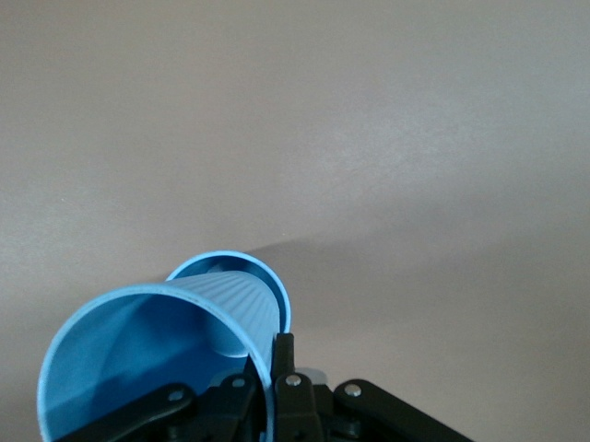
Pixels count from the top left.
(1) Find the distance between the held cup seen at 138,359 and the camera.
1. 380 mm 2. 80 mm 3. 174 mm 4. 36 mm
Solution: 3
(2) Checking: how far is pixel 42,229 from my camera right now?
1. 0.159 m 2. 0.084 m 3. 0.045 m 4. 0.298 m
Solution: 4
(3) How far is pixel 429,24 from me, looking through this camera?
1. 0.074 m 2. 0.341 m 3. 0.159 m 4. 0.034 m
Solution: 2
